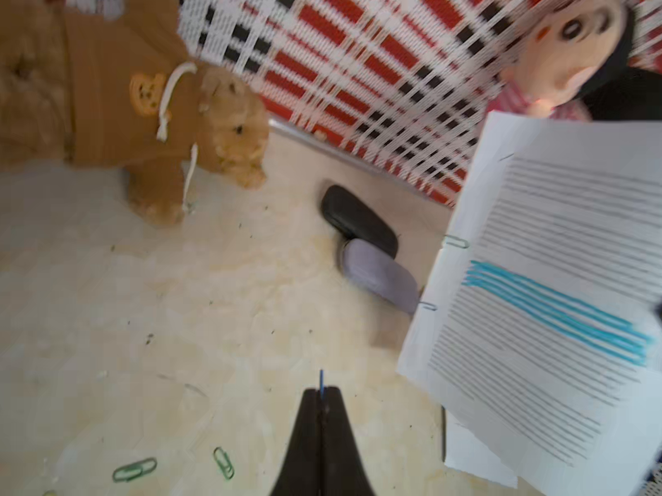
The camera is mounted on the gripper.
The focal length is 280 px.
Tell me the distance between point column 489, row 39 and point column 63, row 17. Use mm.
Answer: 487 millimeters
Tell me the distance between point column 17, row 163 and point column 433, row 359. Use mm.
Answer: 372 millimeters
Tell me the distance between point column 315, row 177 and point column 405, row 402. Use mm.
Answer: 350 millimeters
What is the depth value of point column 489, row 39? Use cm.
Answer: 40.5 centimeters
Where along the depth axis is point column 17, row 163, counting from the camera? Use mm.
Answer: 188 millimeters
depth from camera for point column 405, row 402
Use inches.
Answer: 16.3 inches
